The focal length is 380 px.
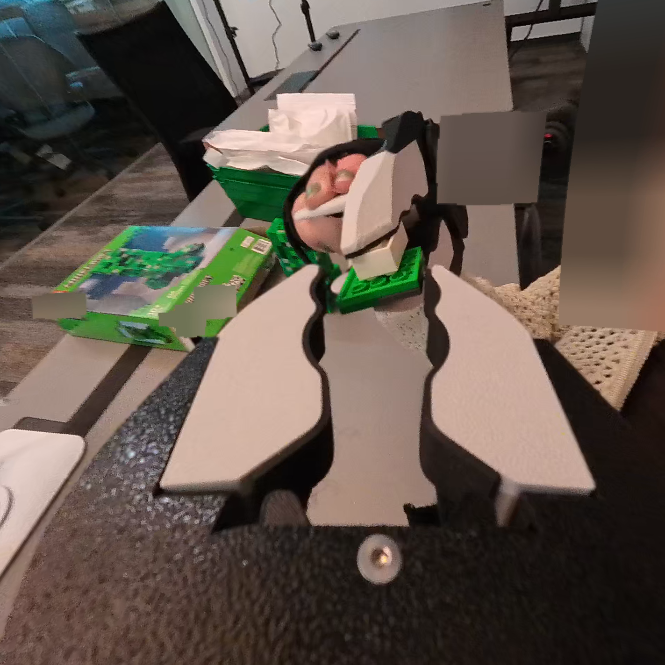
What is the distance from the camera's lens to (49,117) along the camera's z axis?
9.644ft

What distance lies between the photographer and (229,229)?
26.87 inches

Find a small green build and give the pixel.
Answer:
(284,246)

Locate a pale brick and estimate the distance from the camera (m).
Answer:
(378, 258), 0.136 m

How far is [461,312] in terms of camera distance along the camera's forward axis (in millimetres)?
99

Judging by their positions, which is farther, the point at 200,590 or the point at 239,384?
the point at 239,384

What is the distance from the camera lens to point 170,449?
7.3 cm

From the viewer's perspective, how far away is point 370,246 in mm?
138

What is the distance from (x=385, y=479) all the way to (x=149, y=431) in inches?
14.95

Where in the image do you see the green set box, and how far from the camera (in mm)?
(160,280), 629 mm

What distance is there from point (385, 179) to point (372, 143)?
0.062 metres

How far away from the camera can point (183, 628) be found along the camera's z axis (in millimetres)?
49

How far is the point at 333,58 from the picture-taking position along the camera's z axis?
1270 millimetres

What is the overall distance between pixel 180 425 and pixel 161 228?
75.9cm

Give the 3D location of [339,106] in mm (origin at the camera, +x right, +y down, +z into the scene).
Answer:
(17, -459, 715)

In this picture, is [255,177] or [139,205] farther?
[139,205]

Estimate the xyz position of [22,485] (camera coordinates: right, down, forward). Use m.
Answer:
(-0.376, 0.182, 0.538)

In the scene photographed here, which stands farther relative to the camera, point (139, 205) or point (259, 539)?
point (139, 205)

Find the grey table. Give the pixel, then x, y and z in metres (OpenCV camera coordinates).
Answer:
[412,57], at (0.259, -0.882, 1.090)

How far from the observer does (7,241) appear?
104.67 inches

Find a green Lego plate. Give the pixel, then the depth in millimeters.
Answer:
[366, 291], 136 millimeters

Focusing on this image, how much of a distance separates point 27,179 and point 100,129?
26.88 inches
